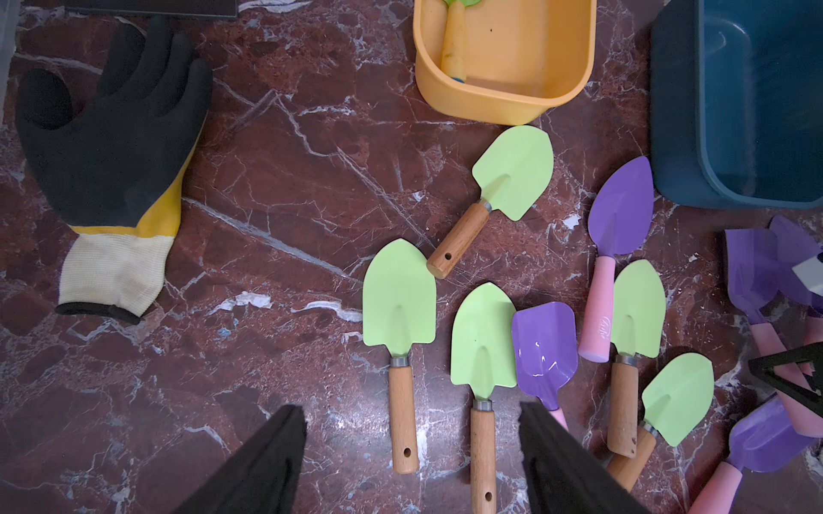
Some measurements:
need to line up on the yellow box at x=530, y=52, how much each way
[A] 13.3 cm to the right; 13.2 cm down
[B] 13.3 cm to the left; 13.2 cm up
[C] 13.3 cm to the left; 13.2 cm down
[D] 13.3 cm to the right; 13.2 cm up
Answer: D
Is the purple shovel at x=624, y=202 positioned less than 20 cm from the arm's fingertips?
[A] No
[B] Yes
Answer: A
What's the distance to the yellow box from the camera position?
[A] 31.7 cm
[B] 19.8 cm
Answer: A
